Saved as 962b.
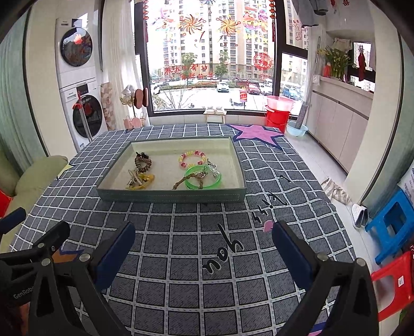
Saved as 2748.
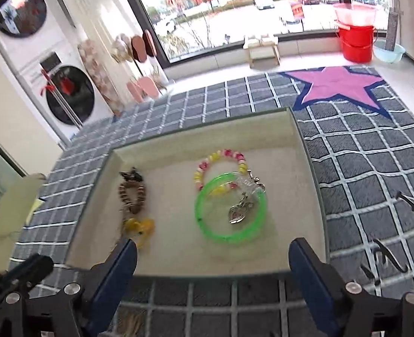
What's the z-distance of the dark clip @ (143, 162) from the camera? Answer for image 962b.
0.378 meters
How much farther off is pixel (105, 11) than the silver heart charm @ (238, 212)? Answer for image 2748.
1.294 meters
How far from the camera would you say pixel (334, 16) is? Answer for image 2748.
1.445 meters
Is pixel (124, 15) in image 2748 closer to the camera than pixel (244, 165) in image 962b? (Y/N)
N
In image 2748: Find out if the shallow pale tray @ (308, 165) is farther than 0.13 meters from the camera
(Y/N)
Y
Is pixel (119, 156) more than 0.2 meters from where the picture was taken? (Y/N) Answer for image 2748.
Y
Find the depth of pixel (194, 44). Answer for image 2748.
1.921 meters
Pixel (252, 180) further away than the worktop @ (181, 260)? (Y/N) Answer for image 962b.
Y
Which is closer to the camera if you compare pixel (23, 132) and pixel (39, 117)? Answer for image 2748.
Pixel (23, 132)
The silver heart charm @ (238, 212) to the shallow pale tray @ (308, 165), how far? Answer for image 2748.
0.089 meters
